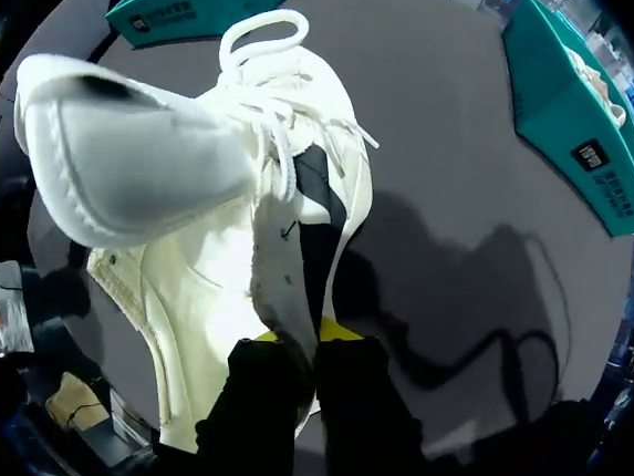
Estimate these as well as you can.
The surface at column 147, row 376 lies at roughly 0.215 meters from the camera.
A string stretched from the surface at column 456, row 102 to the surface at column 398, row 256 would measure 0.201 meters.
Between the surface at column 380, row 248 and the surface at column 435, row 104, the distance is 0.180 meters.
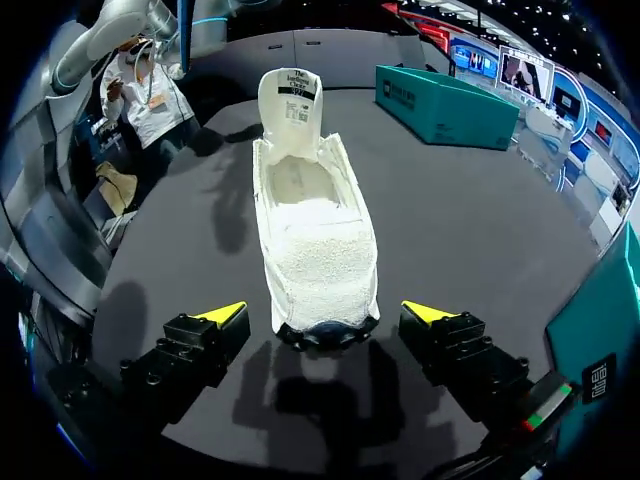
The surface at column 396, row 105 lies at roughly 0.482 meters from the camera.
A string stretched from the surface at column 252, row 186 to the surface at column 329, row 68 would measure 2.419 meters.
Between the surface at column 396, row 105 and the surface at column 252, row 343, the distance is 0.602 meters.
